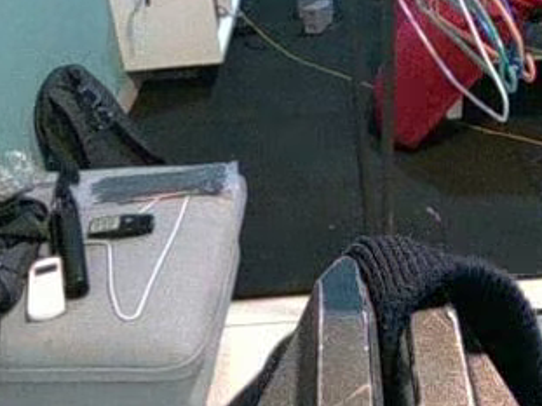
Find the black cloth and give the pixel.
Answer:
(471,314)

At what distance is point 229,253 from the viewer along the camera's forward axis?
1.133 m

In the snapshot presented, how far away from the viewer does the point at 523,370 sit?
0.302ft

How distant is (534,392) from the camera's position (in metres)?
0.094

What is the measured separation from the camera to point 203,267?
3.481 feet

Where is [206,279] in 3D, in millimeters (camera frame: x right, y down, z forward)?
(-93, 111, 1045)

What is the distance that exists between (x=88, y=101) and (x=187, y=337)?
84.9 centimetres

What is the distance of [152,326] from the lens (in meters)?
0.958

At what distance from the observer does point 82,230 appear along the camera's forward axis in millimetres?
1129

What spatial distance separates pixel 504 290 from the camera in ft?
0.300

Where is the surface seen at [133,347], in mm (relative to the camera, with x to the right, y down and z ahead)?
(-178, 188, 942)

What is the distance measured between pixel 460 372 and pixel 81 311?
0.963 m

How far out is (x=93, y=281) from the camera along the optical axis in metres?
1.033

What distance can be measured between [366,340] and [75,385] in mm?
963

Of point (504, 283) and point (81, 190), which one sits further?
point (81, 190)
